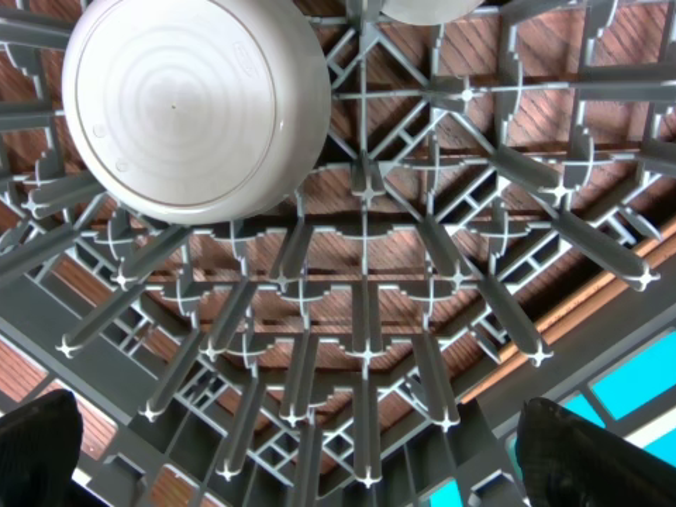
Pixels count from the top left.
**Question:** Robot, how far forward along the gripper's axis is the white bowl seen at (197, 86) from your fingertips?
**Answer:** 4.5 inches from the fingertips.

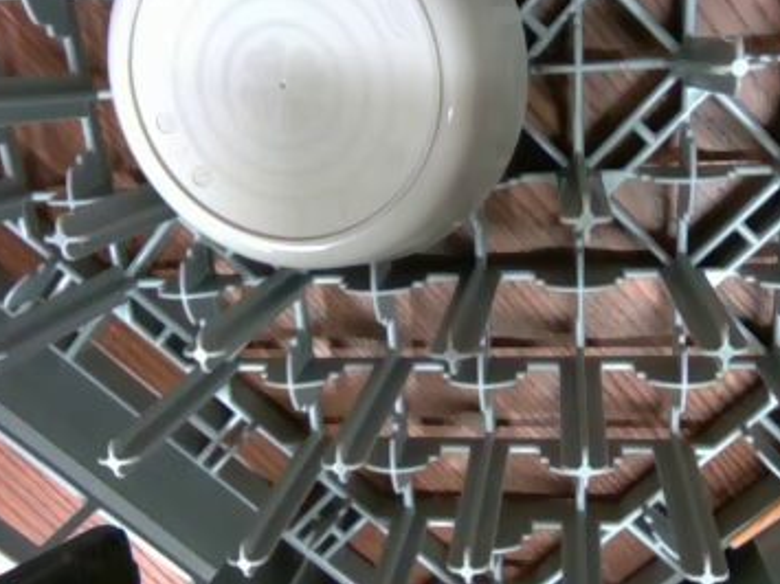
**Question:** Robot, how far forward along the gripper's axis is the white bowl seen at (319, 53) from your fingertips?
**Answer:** 4.5 inches from the fingertips.

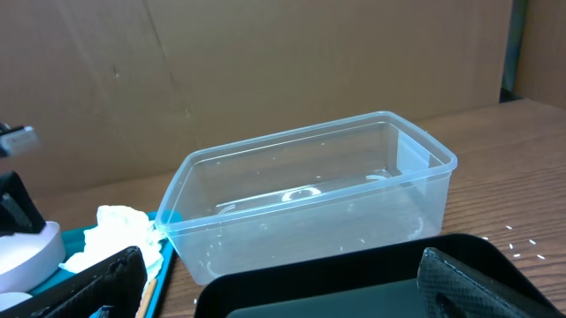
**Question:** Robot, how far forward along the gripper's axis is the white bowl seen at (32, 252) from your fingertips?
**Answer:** 8.3 inches from the fingertips.

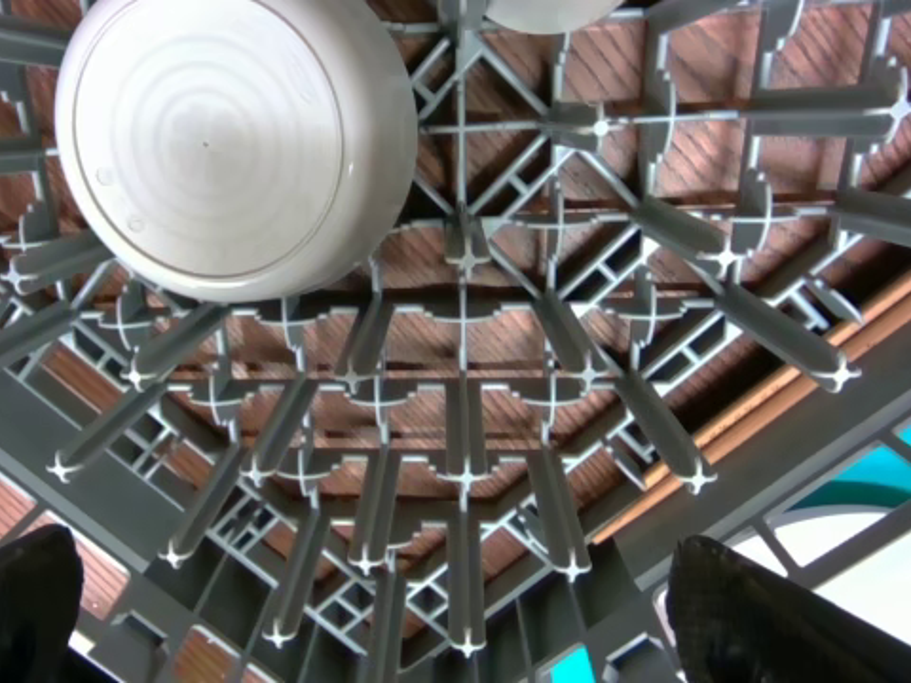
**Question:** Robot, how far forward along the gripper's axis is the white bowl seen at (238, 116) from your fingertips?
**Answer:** 4.5 inches from the fingertips.

